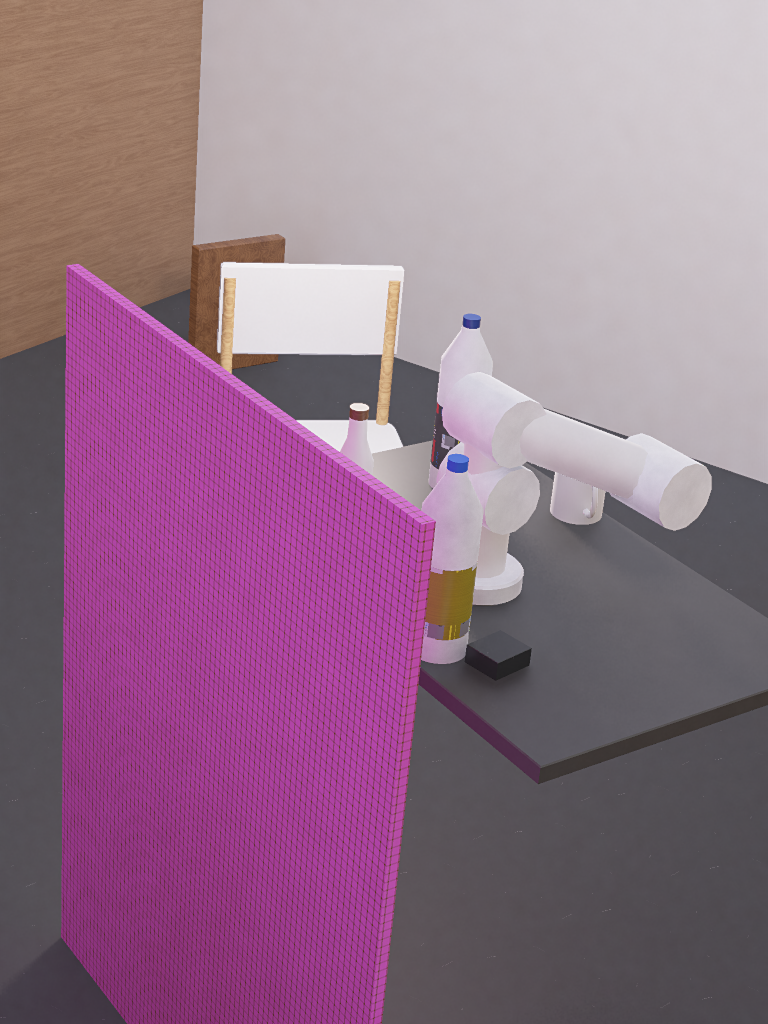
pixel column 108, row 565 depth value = 296 cm
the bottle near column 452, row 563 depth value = 267 cm
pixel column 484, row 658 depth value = 272 cm
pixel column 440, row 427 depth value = 321 cm
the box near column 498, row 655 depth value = 272 cm
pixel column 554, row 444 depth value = 281 cm
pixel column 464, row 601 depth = 271 cm
